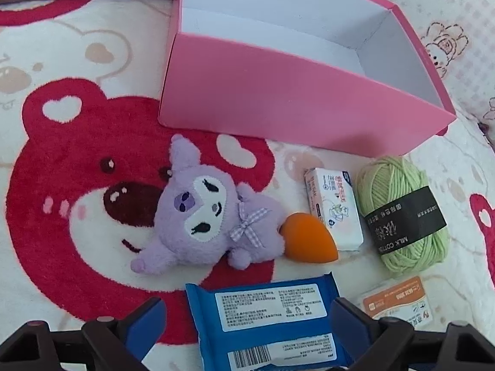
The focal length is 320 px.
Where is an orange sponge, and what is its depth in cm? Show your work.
Pixel: (306, 235)
Endpoints: (302, 213), (313, 262)
Size in the image = √((313 − 302)² + (262 − 213)²) = 50 px
Actual size ≈ 4.3 cm
Distance = focal length × actual size ÷ size in the image = 320 × 4.3 ÷ 50 = 27.5 cm
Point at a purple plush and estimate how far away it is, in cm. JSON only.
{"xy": [205, 217], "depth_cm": 22.3}
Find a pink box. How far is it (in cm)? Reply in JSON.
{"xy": [272, 80], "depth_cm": 22.5}
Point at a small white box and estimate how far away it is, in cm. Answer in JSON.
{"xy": [329, 188], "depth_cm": 29.6}
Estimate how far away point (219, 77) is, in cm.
21.8
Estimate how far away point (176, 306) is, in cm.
22.6
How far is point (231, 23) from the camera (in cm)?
34.9
